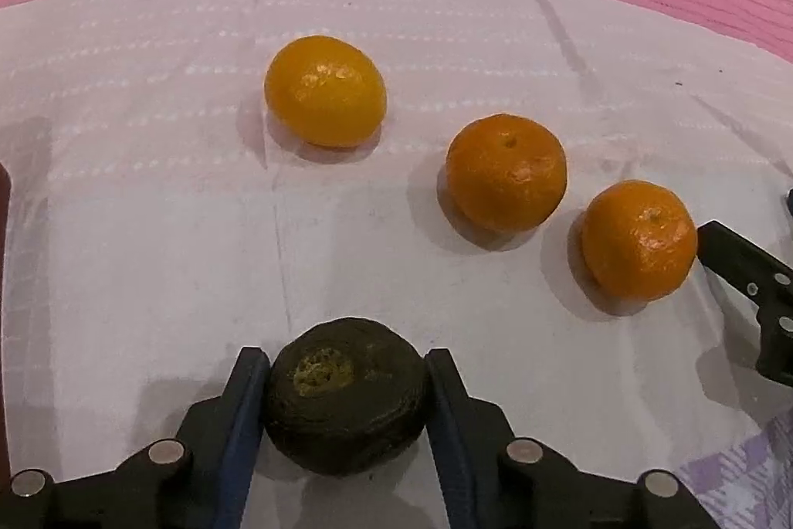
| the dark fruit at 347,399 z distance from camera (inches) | 4 |
